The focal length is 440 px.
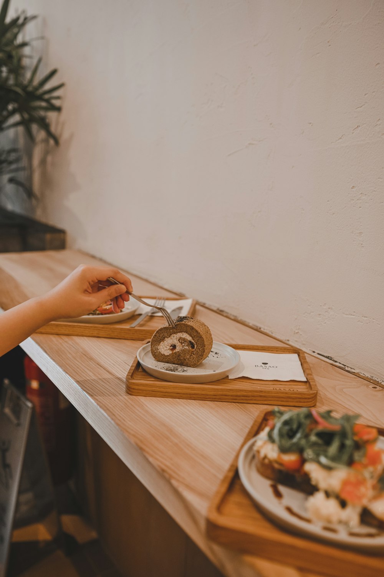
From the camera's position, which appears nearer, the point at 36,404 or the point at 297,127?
the point at 297,127

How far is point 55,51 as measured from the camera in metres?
2.52

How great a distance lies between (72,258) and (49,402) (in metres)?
0.73

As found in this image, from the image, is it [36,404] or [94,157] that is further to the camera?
[94,157]

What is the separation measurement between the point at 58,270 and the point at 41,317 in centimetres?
99

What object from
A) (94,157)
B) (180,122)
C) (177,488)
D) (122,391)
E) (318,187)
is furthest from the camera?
(94,157)

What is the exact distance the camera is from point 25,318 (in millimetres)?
953

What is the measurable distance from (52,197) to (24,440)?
5.46 feet

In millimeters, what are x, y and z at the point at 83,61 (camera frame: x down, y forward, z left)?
(-1146, 2236, 551)

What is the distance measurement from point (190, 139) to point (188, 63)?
0.85 ft

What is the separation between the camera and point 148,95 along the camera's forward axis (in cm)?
178

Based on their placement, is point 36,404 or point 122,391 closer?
point 122,391

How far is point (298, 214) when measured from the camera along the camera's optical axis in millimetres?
1223

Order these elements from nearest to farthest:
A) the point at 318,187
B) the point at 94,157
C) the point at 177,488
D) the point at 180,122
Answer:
the point at 177,488
the point at 318,187
the point at 180,122
the point at 94,157

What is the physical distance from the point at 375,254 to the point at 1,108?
2.34 m

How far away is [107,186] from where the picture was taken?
2.13m

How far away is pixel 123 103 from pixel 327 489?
71.4 inches

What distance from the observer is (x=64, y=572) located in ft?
5.18

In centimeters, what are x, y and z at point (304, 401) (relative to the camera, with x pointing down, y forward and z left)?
(23, 89, -23)

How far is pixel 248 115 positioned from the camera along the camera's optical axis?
4.42ft

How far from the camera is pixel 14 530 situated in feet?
5.65

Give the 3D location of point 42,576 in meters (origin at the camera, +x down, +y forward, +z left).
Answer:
(1.01, 1.55, 0.53)

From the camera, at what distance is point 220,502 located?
0.59 metres
